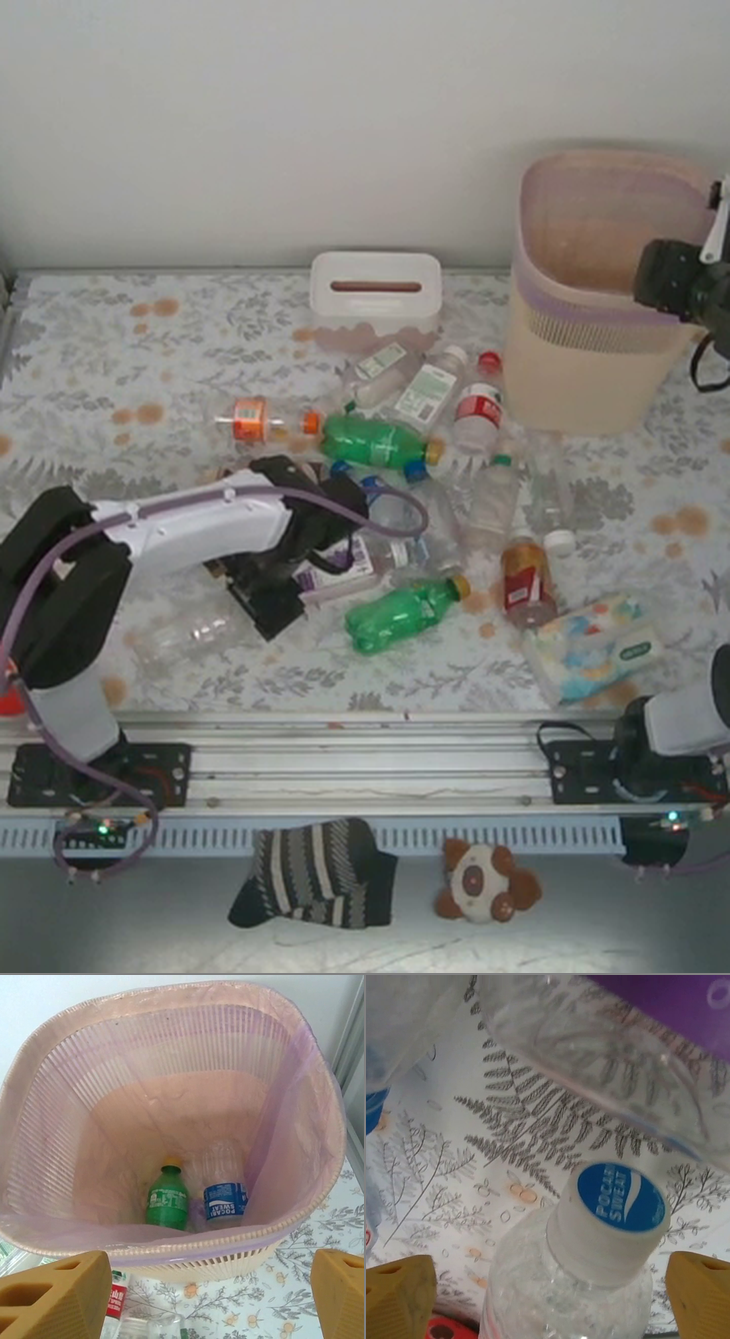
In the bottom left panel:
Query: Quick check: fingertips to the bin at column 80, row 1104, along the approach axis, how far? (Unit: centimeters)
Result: 24.8 cm
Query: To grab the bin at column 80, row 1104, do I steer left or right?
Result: Left
